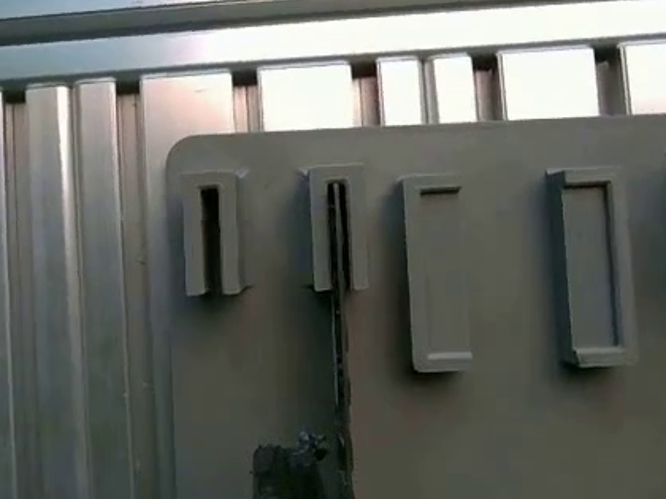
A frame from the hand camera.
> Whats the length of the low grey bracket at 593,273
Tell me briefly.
At its longest, the low grey bracket at 593,273 measures roughly 5.8 centimetres.
